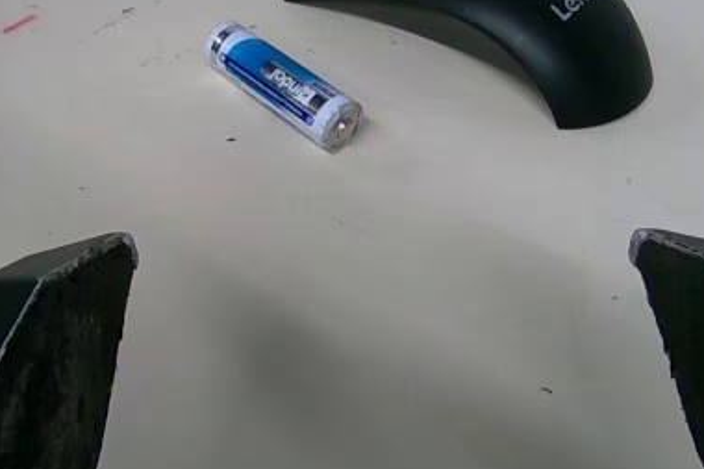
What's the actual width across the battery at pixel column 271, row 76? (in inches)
0.5 inches
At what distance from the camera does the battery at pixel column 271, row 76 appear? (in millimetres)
187 millimetres
